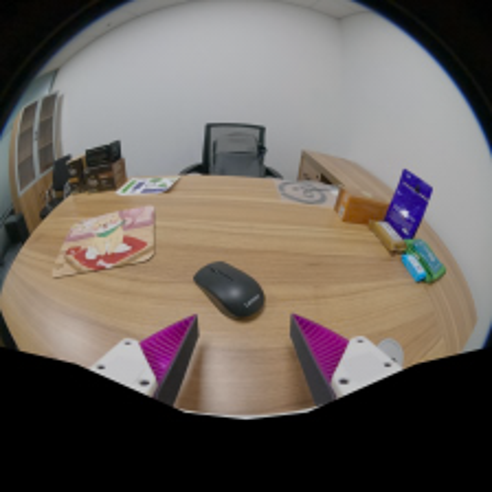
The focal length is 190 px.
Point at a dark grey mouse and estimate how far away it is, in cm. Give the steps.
Pixel: (233, 291)
Opposite edges: (216, 303), (245, 273)
Span in pixels = √((245 - 216)² + (303 - 273)²) = 42 px
True span ≈ 5.5 cm
Depth = focal length · true span / span in pixels = 190 · 5.5 / 42 = 24.9 cm
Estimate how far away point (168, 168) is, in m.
1.648
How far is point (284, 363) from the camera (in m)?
0.192
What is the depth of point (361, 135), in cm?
111.6
